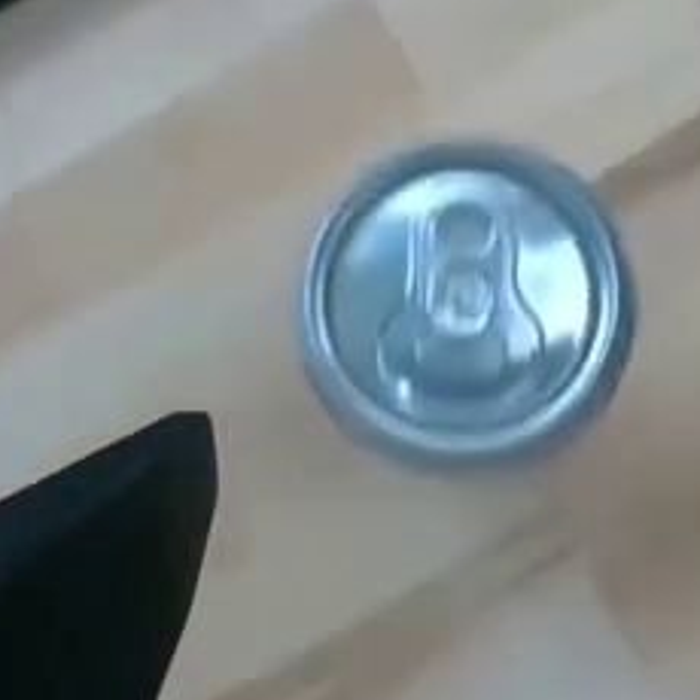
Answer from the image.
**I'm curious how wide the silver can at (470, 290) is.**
about 2.4 inches

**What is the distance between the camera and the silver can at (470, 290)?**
about 7.1 inches

